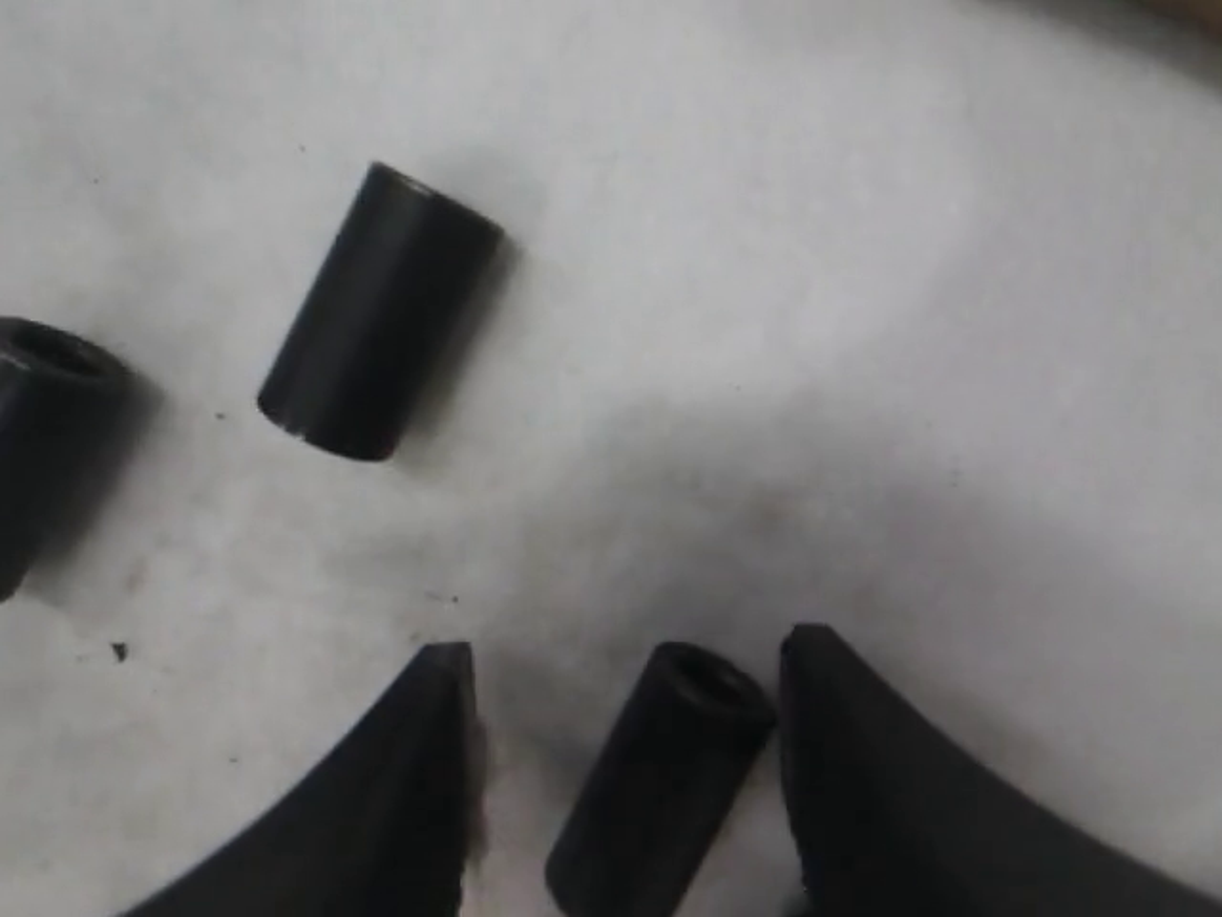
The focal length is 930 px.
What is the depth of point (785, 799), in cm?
9.4
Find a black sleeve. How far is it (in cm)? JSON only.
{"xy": [661, 776], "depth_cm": 11.1}
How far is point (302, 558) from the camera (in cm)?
11.9
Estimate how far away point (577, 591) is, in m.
0.120
